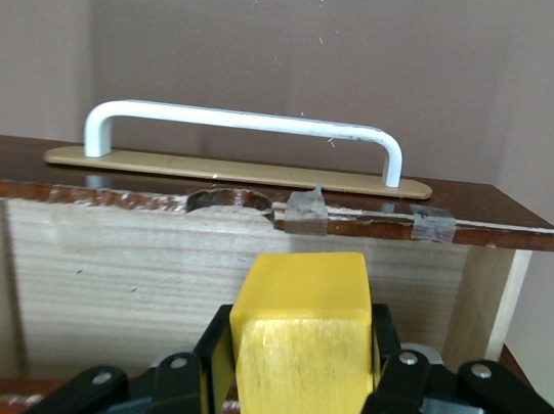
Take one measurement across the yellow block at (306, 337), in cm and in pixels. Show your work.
True span: about 4.7 cm
Edges: (231, 340), (372, 335)
Span in the image = sqrt((372 - 231)^2 + (340 - 335)^2) = 141 px
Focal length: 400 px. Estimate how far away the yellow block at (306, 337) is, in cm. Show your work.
Depth = focal length * true span / span in the image = 400 * 4.7 / 141 = 13.3 cm
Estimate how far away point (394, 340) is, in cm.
12.7
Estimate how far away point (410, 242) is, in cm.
26.2
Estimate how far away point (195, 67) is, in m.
0.332
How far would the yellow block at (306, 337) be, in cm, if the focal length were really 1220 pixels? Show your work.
Depth = focal length * true span / span in the image = 1220 * 4.7 / 141 = 40.7 cm
